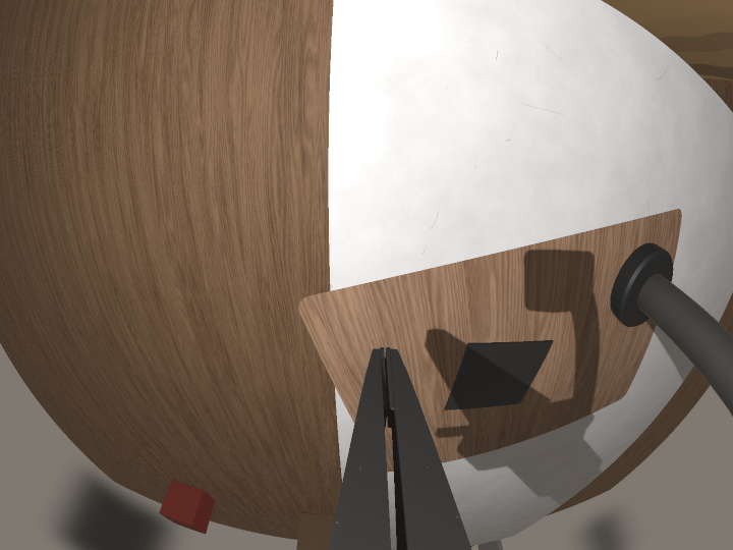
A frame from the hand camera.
I'd like to know how much farther point [315, 442] is than point [437, 97] from where the camera is. Round it. Answer: 1.23 m.
What's the camera depth reading for the tile at [496, 374]? Round it. Answer: 0.25 m.
What is the distance between the camera and point [305, 484]? Round it. Answer: 1.69 m.
Now determine: point [165, 215] or point [270, 389], which is farther from the camera? Answer: Point [270, 389].
